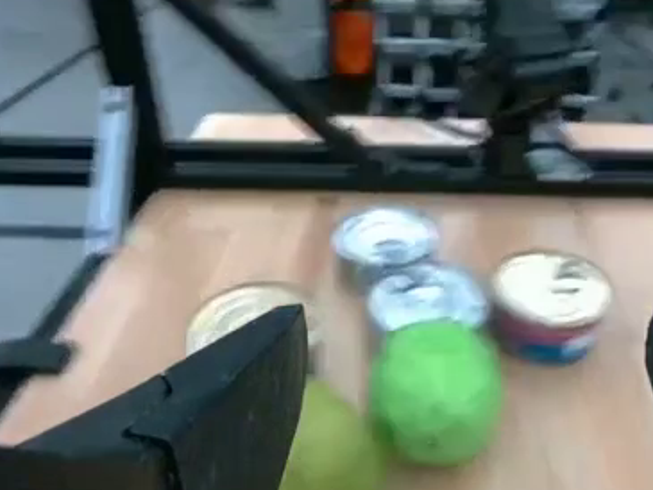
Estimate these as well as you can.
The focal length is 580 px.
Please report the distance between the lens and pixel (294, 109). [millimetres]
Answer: 558
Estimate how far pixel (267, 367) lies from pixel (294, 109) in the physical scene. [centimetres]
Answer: 49.4
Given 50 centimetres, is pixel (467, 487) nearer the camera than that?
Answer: yes
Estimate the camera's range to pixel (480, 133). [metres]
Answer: 0.626
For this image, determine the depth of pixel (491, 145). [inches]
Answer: 22.0
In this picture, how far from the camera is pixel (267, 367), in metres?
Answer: 0.087
